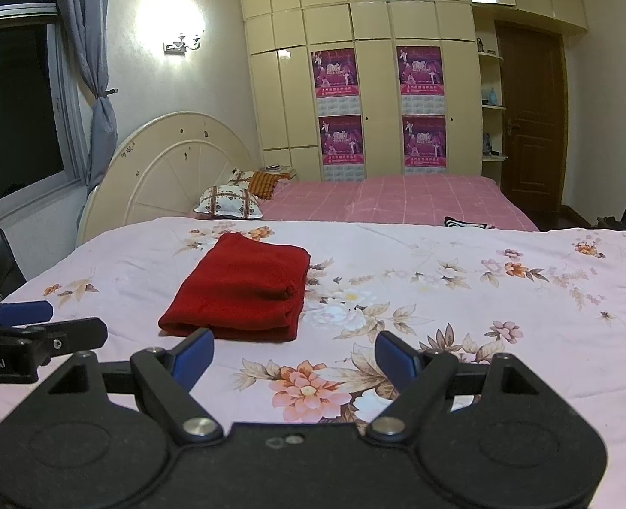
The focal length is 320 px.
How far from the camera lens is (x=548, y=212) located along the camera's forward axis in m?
2.871

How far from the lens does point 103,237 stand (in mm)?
870

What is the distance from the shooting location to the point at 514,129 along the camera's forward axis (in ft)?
8.890

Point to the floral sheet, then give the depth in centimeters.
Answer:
[476, 294], 49.4 centimeters

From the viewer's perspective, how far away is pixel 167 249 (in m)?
0.773

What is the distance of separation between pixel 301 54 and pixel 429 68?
3.747ft

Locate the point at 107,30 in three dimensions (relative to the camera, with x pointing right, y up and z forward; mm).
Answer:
(-1087, 1234, 1138)

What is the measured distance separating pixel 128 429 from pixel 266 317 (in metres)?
0.389

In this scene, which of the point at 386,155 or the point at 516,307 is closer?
the point at 516,307

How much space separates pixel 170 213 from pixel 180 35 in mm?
1240

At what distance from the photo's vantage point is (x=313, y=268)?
24.95 inches

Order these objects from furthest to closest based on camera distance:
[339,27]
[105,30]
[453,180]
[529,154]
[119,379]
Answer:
[529,154]
[339,27]
[453,180]
[105,30]
[119,379]

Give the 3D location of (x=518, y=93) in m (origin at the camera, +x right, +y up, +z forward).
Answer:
(2.153, 1.679, 2.516)

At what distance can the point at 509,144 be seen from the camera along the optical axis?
280.0 cm

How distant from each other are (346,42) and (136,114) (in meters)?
1.899

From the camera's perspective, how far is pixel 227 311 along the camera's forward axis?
453 mm

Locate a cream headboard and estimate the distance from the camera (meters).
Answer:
(176, 165), 1.794 meters

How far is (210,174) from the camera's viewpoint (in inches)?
84.56
